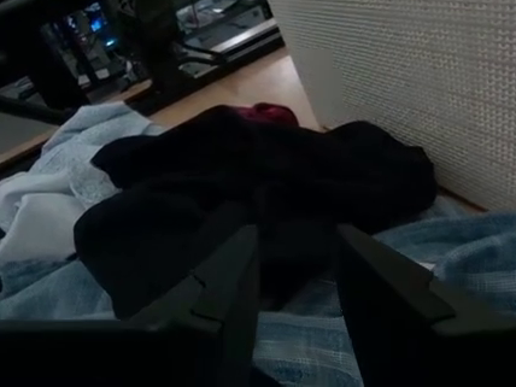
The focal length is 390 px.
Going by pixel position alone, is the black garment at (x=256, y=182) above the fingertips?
yes
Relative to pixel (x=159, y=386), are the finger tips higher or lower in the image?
higher
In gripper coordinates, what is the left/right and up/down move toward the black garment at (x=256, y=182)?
12 mm left, 23 mm down
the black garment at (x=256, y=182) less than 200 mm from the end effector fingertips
yes
